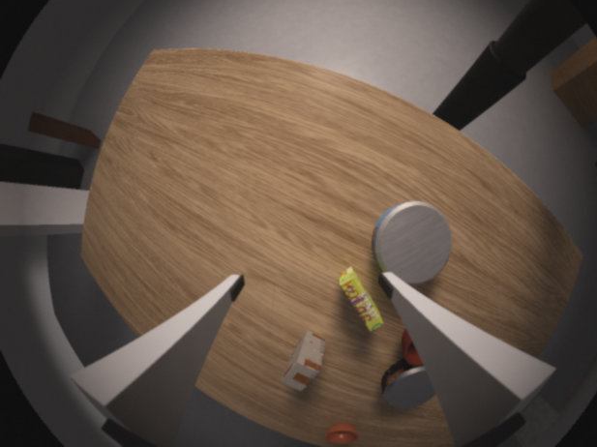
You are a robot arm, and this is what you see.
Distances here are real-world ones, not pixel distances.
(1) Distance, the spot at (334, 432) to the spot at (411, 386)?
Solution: 19cm.
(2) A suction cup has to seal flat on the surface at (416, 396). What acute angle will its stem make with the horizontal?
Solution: 90°.
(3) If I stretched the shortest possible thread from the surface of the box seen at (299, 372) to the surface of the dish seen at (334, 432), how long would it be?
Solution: 15cm.
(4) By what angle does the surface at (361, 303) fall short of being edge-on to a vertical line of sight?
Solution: 90°.
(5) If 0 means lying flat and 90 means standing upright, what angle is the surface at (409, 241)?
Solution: 0°.
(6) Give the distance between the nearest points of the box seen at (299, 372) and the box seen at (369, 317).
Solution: 6cm.
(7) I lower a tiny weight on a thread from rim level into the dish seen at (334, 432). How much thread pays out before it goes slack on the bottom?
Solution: 2cm.
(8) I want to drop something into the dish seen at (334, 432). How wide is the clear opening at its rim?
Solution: 5cm.
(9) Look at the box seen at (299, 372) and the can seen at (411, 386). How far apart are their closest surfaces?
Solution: 10cm.
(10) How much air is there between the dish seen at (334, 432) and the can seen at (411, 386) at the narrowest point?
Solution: 9cm.
